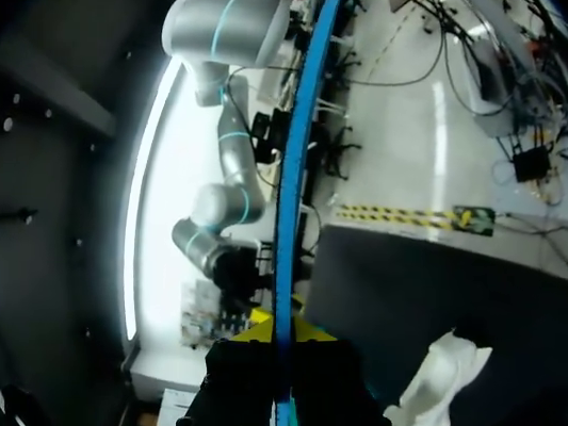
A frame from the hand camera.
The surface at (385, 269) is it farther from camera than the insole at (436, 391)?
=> Yes.
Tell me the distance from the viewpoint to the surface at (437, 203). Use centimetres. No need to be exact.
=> 116 cm.
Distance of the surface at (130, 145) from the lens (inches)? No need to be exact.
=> 94 in.
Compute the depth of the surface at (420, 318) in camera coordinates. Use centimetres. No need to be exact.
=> 36 cm.
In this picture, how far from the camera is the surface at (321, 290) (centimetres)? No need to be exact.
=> 84 cm.
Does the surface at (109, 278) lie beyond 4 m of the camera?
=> No.
